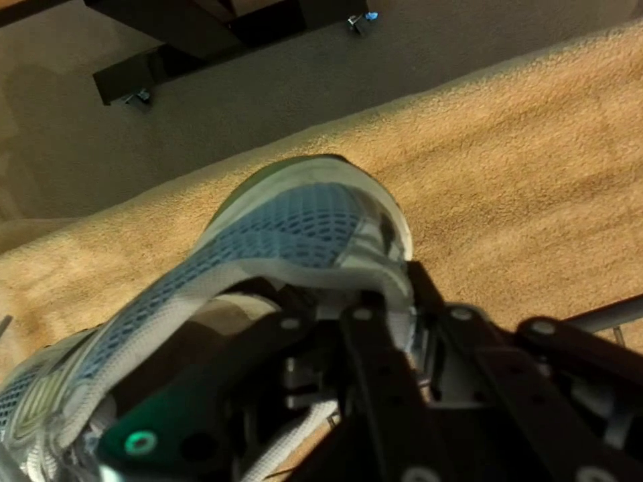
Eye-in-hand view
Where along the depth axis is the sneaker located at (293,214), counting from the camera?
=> The sneaker located at (293,214) lies at roughly 16.2 cm from the camera.
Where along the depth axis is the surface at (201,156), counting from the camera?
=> The surface at (201,156) lies at roughly 122.8 cm from the camera.
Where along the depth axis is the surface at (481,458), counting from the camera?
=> The surface at (481,458) lies at roughly 8.5 cm from the camera.
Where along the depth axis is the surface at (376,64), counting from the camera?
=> The surface at (376,64) lies at roughly 116.4 cm from the camera.
